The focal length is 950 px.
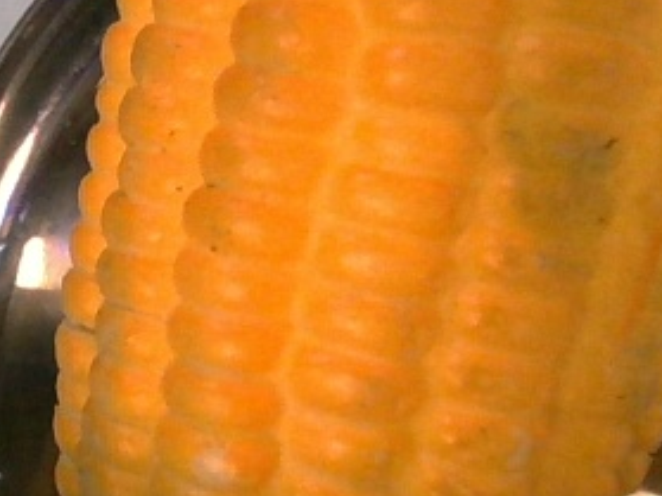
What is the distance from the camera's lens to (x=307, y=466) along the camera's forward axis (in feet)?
0.204

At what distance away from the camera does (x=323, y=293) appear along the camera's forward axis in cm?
6.2

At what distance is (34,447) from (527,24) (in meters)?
0.218

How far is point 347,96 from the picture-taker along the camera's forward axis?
62 millimetres

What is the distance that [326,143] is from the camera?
2.43 inches

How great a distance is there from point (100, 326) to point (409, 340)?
23 mm

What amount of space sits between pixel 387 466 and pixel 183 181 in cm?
2.4

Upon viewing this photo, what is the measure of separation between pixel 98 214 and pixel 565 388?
0.036 metres

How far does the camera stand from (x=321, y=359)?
6.2cm

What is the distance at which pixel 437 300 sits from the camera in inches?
2.42

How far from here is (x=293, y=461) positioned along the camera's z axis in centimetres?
6.2

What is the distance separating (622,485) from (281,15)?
0.040 metres

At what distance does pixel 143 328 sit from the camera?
0.217ft

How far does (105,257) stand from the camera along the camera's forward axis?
69mm

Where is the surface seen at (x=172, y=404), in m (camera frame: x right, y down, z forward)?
(-0.011, 0.011, 0.065)

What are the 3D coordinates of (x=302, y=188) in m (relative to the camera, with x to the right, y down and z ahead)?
(-0.002, -0.004, 0.062)

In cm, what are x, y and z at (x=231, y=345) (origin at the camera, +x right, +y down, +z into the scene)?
(-0.7, 0.7, 6.3)
